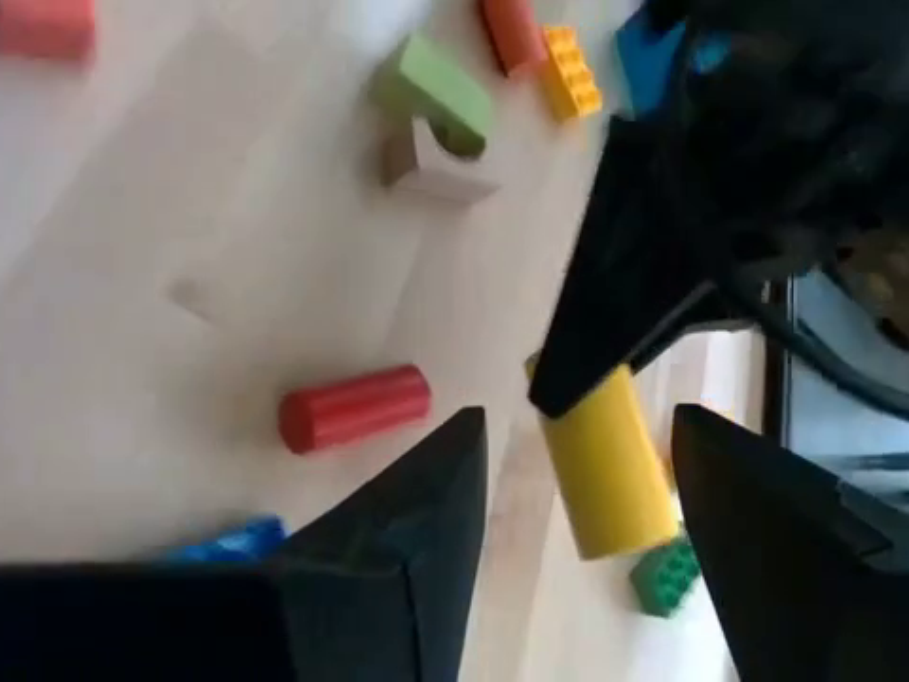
Query: Which side edge of the image is the orange block @ 40,27 close to, left or right?
(a) right
(b) left
Result: (b) left
Query: After rotating the frame by 180°, which direction from the red cylinder @ 332,415, left or right, would you look to find the orange block @ 40,27?
(a) right
(b) left
Result: (a) right
Query: Taking the top-left corner as the origin, which would have the maximum y pixel coordinate, the red cylinder @ 332,415 or the orange block @ 40,27?
(a) the red cylinder
(b) the orange block
Result: (a) the red cylinder
